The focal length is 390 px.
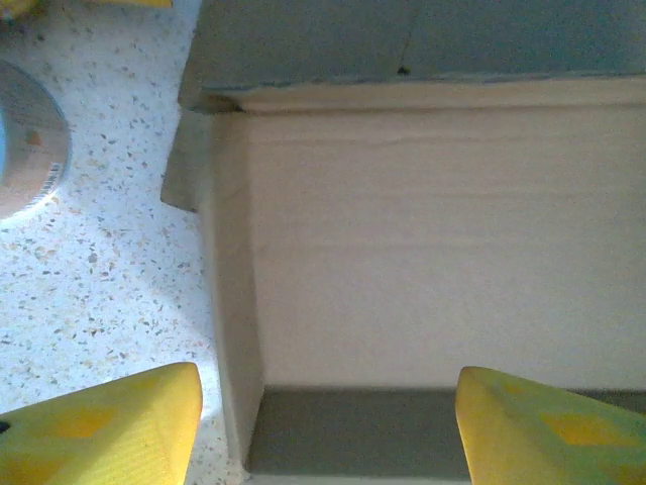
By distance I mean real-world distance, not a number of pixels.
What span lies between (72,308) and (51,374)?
0.037 metres

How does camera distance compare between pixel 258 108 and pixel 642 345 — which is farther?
pixel 642 345

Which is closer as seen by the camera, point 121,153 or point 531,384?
point 531,384

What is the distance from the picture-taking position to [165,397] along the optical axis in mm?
76

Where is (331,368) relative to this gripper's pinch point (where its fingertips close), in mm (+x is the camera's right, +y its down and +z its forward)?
(4, 37, 129)

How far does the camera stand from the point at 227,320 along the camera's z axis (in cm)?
17.7

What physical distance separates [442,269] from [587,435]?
0.150 metres

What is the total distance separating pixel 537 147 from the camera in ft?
0.660

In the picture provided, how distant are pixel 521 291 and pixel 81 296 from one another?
9.16 inches

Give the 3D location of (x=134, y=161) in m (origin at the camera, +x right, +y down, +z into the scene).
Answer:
(-0.094, -0.040, 0.195)

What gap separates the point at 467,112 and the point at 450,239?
0.066 meters

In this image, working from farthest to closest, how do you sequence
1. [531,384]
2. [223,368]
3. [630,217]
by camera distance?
[630,217] → [223,368] → [531,384]

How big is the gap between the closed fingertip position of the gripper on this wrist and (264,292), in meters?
0.126

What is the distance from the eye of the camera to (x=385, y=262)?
0.702 feet

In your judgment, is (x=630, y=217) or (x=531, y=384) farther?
(x=630, y=217)

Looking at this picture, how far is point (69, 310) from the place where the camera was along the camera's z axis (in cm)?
19.8

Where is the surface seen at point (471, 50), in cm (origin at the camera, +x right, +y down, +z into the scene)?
(8.1, -10.4, 21.1)

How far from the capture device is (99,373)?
20.7 centimetres

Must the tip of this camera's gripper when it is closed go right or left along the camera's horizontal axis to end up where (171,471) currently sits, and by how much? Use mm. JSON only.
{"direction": "left", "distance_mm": 32}

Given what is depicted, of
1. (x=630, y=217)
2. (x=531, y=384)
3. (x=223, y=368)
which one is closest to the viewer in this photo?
(x=531, y=384)

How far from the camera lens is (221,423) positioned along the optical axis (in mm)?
229

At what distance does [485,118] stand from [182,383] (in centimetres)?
18.6

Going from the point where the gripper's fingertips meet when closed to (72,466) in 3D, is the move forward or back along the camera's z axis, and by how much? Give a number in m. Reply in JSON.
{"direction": "back", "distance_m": 0.039}

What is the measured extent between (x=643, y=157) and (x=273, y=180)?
19.2 centimetres

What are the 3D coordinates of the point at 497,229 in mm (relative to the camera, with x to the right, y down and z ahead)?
(93, -6, 210)

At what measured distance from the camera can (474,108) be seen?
0.198 metres

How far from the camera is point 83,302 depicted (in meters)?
0.199
